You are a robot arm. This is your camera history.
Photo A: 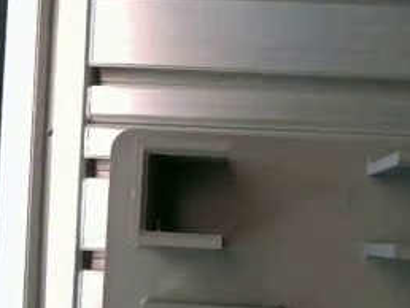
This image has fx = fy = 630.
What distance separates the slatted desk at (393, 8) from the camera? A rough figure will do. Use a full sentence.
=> From the viewpoint of this photo, the slatted desk at (393, 8) is 283 mm away.
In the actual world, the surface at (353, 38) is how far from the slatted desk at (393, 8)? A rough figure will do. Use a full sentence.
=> The surface at (353, 38) and the slatted desk at (393, 8) sit about 22 mm from each other.
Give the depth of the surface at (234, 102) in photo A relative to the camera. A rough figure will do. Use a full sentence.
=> The camera is separated from the surface at (234, 102) in photo A by 278 mm.
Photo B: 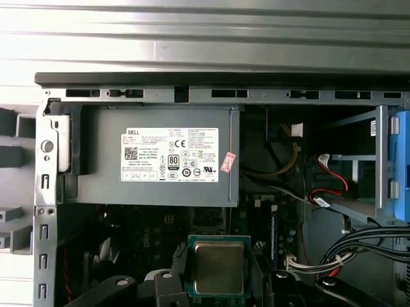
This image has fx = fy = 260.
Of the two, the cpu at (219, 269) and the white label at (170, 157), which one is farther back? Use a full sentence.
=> Between the white label at (170, 157) and the cpu at (219, 269), the one that lies farther from the camera is the white label.
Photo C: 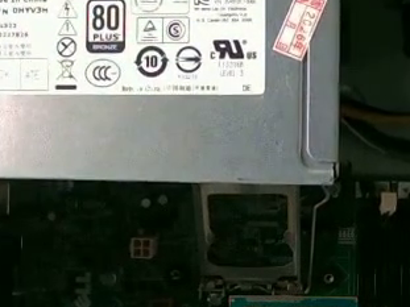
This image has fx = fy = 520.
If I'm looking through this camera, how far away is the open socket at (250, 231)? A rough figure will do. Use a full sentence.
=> The scene depth at the open socket at (250, 231) is 256 mm.
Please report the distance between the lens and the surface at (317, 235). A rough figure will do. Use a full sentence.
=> From the lens, the surface at (317, 235) is about 250 mm away.
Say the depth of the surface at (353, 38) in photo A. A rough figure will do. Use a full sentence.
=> The camera sees the surface at (353, 38) in photo A at a depth of 281 mm.
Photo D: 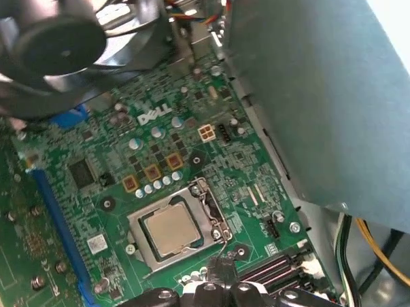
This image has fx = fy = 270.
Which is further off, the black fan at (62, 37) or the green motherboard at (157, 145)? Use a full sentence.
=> Checking the black fan at (62, 37) against the green motherboard at (157, 145), the farther from the camera turns out to be the green motherboard.
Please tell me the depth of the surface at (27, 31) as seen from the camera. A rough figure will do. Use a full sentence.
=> The camera is separated from the surface at (27, 31) by 94 mm.
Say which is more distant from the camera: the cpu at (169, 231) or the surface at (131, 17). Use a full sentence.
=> Of the cpu at (169, 231) and the surface at (131, 17), the one farther from the camera is the cpu at (169, 231).
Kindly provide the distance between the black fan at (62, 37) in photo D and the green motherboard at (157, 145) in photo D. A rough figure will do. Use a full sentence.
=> The Euclidean distance from the black fan at (62, 37) in photo D to the green motherboard at (157, 145) in photo D measures 112 mm.
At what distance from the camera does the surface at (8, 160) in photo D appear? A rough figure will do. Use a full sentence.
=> Seen from the camera, the surface at (8, 160) in photo D lies at a depth of 177 mm.
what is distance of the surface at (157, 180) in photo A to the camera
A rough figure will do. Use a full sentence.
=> The distance between the lens and the surface at (157, 180) in photo A is 254 mm.
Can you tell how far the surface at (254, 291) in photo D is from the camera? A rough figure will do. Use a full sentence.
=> From where the picture was taken, the surface at (254, 291) in photo D is about 103 mm away.
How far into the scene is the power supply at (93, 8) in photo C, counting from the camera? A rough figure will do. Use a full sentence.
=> The picture puts the power supply at (93, 8) in photo C at a depth of 118 mm.
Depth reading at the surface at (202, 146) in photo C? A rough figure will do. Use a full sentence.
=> The distance from the camera to the surface at (202, 146) in photo C comes out to 115 mm.
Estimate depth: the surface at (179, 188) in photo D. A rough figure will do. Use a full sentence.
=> Relative to the camera, the surface at (179, 188) in photo D sits at a depth of 201 mm.
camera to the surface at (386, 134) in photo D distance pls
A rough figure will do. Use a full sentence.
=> By my estimate, the surface at (386, 134) in photo D is 79 mm from the camera.
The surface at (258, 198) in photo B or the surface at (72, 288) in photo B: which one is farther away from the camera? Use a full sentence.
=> Of the pair the surface at (258, 198) in photo B and the surface at (72, 288) in photo B, the one farther out is the surface at (258, 198) in photo B.
